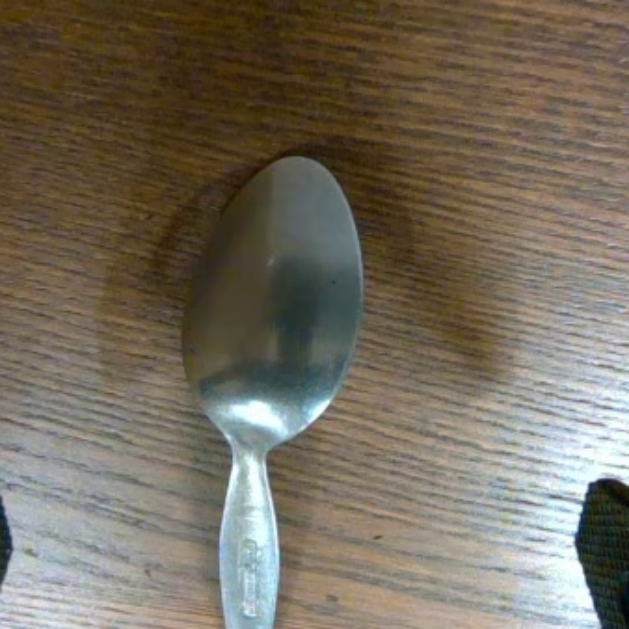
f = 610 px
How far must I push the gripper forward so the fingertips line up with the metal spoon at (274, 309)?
about 1.0 centimeters
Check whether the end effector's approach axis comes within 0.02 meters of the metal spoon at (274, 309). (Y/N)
N
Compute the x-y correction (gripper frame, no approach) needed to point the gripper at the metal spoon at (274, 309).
0.2 centimeters to the left, 3.1 centimeters up
